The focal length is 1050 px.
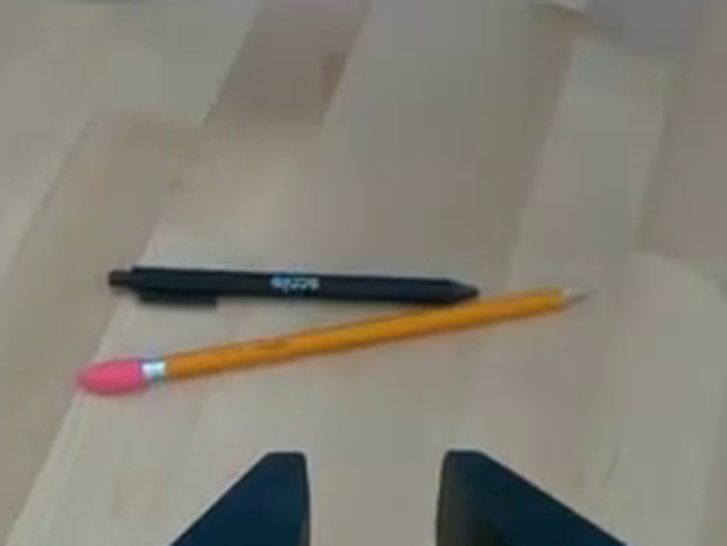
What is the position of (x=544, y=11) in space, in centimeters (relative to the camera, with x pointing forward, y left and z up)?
(49.8, -8.2, 12.0)

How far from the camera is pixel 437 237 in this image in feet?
1.431

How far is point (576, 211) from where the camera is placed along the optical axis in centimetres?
44.8

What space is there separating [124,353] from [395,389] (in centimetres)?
10.6

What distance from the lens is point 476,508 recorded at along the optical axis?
0.294ft

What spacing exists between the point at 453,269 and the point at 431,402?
2.31 inches

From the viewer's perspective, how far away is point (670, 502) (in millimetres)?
392

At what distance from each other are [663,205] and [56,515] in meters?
0.277

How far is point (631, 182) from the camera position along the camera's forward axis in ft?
1.503

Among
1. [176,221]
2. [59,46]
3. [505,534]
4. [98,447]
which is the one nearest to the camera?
[505,534]

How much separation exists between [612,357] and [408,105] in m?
0.140

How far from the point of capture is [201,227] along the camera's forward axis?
427 millimetres

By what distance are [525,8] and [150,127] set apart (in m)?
0.183

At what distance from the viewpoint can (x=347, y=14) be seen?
48.7 cm

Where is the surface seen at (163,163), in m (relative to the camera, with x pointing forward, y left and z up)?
(0.441, 0.085, 0.046)

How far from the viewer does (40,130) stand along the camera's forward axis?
1.451 feet

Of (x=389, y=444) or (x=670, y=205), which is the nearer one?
(x=389, y=444)

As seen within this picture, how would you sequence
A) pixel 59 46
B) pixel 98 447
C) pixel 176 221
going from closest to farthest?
pixel 98 447 < pixel 176 221 < pixel 59 46

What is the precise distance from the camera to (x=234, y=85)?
46.3cm

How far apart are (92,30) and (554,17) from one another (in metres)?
0.212

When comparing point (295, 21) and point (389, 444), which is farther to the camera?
point (295, 21)

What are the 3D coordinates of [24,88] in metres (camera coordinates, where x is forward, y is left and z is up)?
(0.452, 0.149, 0.081)
